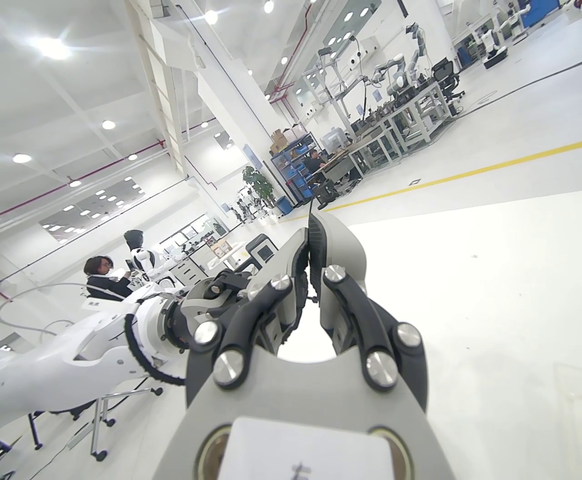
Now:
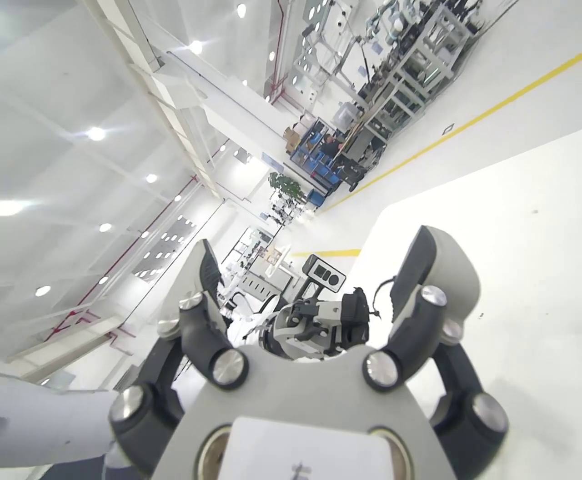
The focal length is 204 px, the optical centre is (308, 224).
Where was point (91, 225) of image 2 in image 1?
[6, 150]
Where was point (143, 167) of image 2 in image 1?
[103, 109]
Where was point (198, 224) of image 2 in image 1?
[148, 192]
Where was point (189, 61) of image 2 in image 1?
[198, 25]
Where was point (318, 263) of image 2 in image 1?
[266, 243]
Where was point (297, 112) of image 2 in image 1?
[291, 120]
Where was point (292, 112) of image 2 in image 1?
[287, 118]
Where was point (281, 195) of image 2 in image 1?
[250, 192]
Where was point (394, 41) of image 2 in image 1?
[393, 93]
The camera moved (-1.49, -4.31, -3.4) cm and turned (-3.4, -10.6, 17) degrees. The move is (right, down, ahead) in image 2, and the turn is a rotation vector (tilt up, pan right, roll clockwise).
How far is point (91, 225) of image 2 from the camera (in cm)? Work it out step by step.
In image 1: (6, 150)
Lens distortion: too large to triangulate
Estimated depth: about 483.7 cm
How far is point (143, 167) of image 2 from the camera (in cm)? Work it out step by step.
In image 1: (103, 109)
Lens distortion: small
Without the rotation = (103, 109) rotated by (3.4, 10.6, -17) degrees = (142, 164)
Shift in y = 164 - 167 = -3 px, too small to triangulate
Estimated depth: about 535.6 cm
